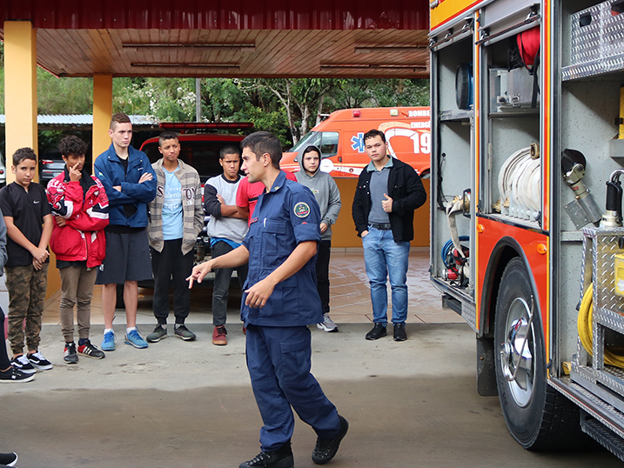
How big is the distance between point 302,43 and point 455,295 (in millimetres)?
7001

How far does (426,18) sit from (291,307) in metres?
6.65

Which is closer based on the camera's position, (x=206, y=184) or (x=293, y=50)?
(x=206, y=184)

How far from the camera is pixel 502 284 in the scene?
19.2 ft

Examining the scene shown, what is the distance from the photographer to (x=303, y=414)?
5.00 meters

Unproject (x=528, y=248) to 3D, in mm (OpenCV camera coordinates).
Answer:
(1172, 77, 5258)

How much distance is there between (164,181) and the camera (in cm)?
848

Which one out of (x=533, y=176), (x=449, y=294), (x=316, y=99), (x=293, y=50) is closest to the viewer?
(x=533, y=176)

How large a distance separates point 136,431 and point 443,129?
3464 millimetres

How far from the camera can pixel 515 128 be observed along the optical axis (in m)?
6.29

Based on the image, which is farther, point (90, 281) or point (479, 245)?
point (90, 281)

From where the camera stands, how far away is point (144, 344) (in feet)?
27.0

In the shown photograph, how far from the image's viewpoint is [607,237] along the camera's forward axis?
4571 mm

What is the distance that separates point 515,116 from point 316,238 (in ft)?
7.13

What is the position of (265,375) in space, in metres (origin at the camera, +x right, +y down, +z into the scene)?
(-0.25, 0.75, 5.01)

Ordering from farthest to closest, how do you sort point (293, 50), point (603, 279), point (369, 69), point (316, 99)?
1. point (316, 99)
2. point (369, 69)
3. point (293, 50)
4. point (603, 279)

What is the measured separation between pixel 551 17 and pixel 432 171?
2830 millimetres

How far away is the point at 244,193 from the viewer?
8326 mm

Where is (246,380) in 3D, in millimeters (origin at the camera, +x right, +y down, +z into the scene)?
(-496, 1104, 7146)

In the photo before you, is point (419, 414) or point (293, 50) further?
point (293, 50)

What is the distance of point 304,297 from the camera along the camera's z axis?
4.96m

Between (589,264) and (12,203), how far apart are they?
449 cm

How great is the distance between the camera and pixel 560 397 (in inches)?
199
